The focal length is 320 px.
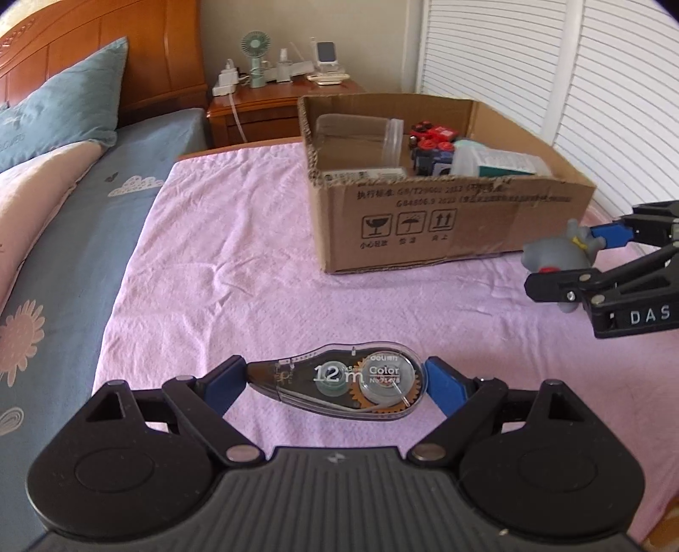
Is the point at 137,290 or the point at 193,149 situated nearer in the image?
the point at 137,290

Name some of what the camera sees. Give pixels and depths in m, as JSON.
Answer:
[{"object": "pink sheet", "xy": [255, 263], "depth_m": 0.243}, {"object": "correction tape", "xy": [340, 384], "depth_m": 0.135}]

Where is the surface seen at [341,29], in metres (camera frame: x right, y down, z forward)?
(0.026, -0.998, 0.934)

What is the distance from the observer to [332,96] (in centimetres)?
34.8

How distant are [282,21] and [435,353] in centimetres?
125.6

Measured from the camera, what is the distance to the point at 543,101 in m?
0.547

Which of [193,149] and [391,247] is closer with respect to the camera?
[391,247]

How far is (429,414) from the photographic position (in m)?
0.164

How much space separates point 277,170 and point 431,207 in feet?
0.694

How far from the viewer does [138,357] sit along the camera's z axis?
186 millimetres

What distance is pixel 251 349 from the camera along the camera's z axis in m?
0.195

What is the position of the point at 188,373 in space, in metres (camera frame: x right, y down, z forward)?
(-0.093, 0.056, 0.181)

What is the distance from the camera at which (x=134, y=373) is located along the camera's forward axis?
17.8 cm

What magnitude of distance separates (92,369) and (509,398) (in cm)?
37.1

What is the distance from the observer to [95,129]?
0.601m

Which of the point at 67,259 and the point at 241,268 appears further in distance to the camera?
the point at 67,259

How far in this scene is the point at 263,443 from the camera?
0.507 feet

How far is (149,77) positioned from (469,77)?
3.459 ft
